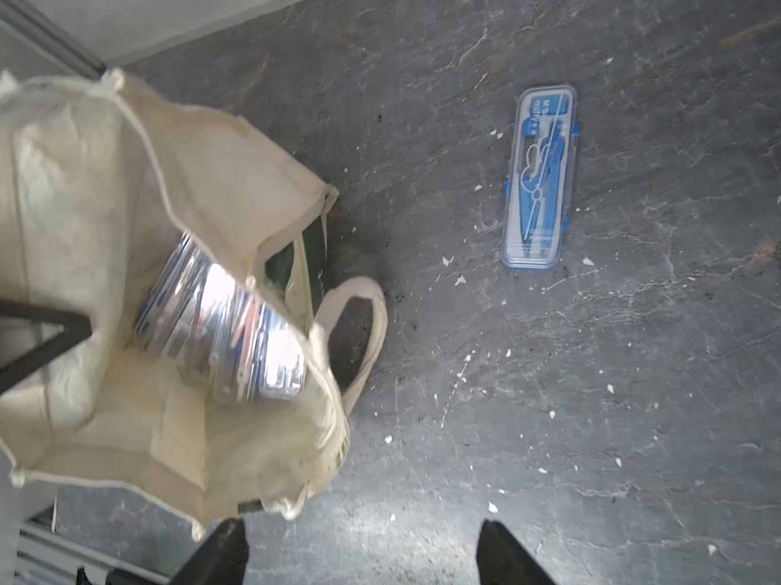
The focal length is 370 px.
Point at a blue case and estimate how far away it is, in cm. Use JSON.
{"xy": [544, 130], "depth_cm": 34.1}
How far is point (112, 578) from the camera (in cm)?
48.6
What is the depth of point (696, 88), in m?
0.314
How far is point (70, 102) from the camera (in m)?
0.220
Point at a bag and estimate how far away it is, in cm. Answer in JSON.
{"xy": [86, 169], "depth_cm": 23.9}
